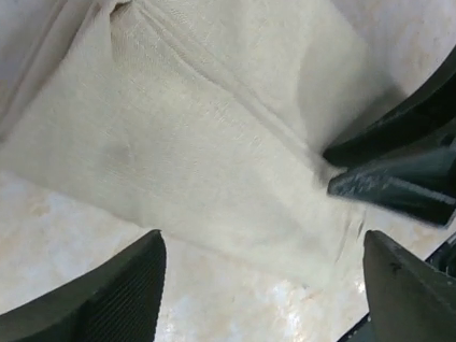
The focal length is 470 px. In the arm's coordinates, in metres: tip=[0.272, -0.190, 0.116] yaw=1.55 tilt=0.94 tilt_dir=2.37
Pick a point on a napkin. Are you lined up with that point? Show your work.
Napkin: pixel (199, 117)
Going straight down, the gripper lands at: (116, 185)
Error right in the image ≈ 0.048 m
Error up in the image ≈ 0.030 m
Image right, in the arm's axes = (cos(yaw), sin(yaw)) = (cos(1.55), sin(1.55)) = (0.021, 1.000)
Image up, in the arm's axes = (-sin(yaw), cos(yaw)) = (-1.000, 0.021)
Move = error right · image right + error up · image up = 0.048 · (0.021, 1.000) + 0.030 · (-1.000, 0.021) = (-0.029, 0.049) m
Goal = tip + move = (0.272, -0.190) + (-0.029, 0.049) = (0.243, -0.141) m
Length of the move = √((-0.029)² + 0.049²) = 0.057 m
Lined up (within 0.02 m)? 0.057 ≥ 0.02, so no
